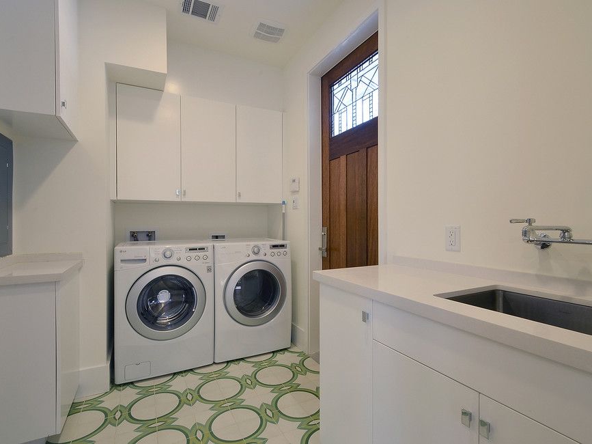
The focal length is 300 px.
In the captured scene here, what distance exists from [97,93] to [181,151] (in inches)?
26.2

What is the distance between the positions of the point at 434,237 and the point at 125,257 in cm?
194

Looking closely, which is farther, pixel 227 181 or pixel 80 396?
pixel 227 181

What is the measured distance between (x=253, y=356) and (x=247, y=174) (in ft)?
5.12

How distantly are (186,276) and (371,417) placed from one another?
1616mm

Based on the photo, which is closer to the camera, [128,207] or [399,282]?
[399,282]

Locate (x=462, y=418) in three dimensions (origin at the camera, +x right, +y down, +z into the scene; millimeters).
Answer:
(422, 496, 747)

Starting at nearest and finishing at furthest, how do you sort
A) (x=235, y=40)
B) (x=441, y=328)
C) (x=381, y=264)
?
(x=441, y=328) → (x=381, y=264) → (x=235, y=40)

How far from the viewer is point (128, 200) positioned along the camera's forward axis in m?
2.42

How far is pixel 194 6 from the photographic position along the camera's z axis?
223 centimetres

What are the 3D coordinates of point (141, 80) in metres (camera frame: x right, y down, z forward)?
(-1.15, -1.06, 2.34)

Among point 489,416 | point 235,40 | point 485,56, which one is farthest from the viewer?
point 235,40

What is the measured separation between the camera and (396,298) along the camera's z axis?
3.15ft

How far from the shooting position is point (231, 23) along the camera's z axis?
2.42 metres

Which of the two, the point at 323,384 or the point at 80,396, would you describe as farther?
the point at 80,396

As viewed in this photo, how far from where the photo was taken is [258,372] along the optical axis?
2.23 m

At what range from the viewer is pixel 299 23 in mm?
2384

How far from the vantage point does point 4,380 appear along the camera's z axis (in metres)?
1.39

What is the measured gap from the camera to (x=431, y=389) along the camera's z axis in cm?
84

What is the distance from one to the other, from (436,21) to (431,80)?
0.27m

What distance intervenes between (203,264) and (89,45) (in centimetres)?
162

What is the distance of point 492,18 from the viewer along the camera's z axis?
1172 millimetres

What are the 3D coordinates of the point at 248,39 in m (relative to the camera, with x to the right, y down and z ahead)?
(-0.40, -1.57, 2.63)
